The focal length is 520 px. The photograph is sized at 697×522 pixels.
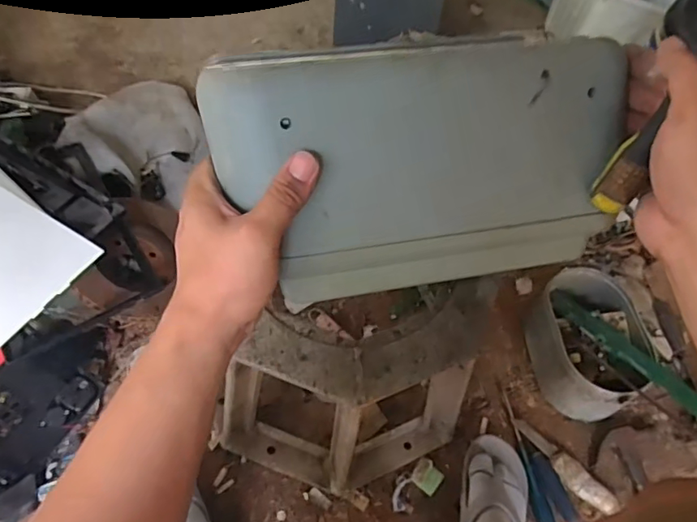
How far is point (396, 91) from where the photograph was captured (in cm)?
30.5

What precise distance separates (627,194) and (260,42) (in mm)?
1297

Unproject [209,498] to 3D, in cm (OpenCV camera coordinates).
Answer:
(-22.7, 38.9, 84.7)

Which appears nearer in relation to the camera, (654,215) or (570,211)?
(654,215)

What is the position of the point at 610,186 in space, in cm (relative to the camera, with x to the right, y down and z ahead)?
(16.6, -4.7, 33.0)

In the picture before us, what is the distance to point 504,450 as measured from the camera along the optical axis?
34.69 inches

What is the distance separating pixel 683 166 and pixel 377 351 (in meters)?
0.404

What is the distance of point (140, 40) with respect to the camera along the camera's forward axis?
1381 mm

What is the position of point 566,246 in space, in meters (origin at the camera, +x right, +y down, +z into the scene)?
(0.158, -0.011, 0.375)

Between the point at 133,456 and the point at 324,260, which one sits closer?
the point at 133,456

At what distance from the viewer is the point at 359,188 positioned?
32.0 cm

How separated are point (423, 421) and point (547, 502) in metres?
0.236

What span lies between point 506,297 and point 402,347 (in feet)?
1.613

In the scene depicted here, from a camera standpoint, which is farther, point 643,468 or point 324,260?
point 643,468

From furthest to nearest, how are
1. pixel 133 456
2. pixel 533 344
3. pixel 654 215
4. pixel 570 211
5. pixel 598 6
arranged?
1. pixel 598 6
2. pixel 533 344
3. pixel 570 211
4. pixel 654 215
5. pixel 133 456

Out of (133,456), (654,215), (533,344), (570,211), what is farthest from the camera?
(533,344)

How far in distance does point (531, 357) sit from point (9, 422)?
89.7 cm

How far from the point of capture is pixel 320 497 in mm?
850

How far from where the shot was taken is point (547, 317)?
90.2cm

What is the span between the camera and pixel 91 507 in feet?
0.784

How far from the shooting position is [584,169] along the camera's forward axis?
34.7 cm

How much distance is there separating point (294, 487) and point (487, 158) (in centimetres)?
70.6

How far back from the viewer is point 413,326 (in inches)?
25.03
